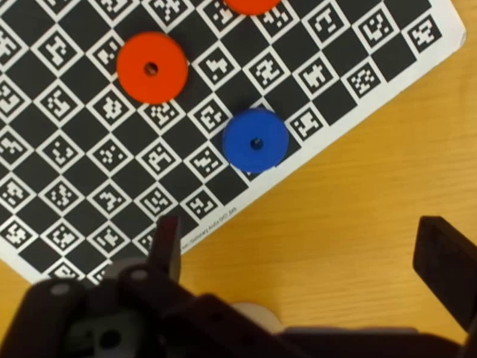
<question>Quick one: is the orange disc @ (152, 63) under 2 centimeters wide? Answer yes or no.</question>
<answer>No</answer>
